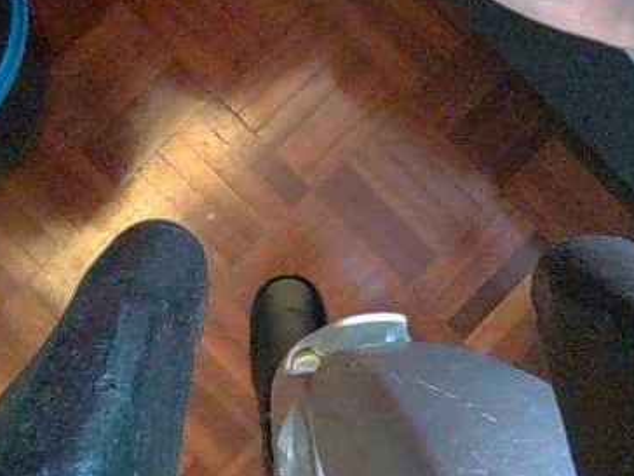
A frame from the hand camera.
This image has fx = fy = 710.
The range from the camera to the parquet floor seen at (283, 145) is 0.649 m.
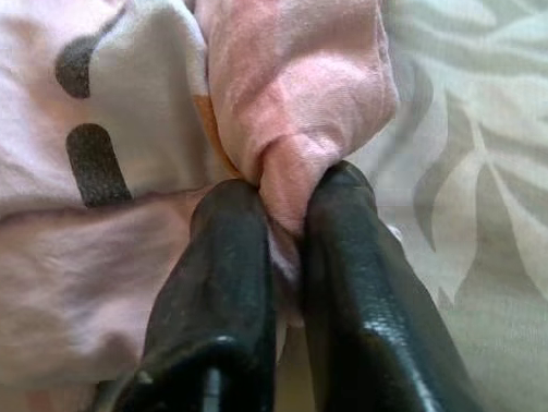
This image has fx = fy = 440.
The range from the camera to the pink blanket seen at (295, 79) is 0.084 m.
